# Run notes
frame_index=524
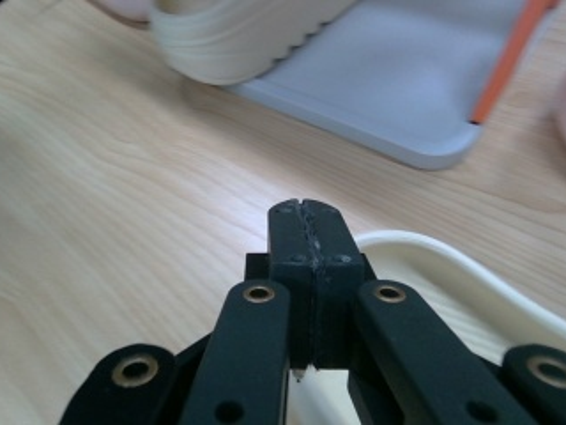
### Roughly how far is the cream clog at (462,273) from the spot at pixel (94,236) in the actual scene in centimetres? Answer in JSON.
{"result_cm": 20.4}

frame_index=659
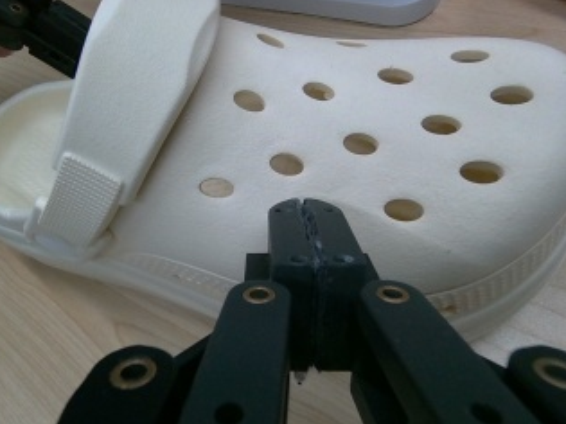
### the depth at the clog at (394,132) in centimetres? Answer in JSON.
{"result_cm": 13.2}

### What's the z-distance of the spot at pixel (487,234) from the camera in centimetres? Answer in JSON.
{"result_cm": 10.0}

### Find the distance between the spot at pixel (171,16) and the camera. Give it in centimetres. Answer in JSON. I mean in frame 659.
{"result_cm": 11.6}

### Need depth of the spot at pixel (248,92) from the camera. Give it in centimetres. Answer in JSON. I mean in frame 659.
{"result_cm": 14.5}

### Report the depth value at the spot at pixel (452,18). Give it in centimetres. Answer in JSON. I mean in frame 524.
{"result_cm": 25.8}

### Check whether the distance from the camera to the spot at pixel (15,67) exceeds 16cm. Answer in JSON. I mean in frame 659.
{"result": true}

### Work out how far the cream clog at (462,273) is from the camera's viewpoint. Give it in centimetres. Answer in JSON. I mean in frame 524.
{"result_cm": 17.7}

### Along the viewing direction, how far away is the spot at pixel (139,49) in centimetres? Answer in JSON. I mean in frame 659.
{"result_cm": 12.2}

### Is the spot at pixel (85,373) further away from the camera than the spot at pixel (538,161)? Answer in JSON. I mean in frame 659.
{"result": true}

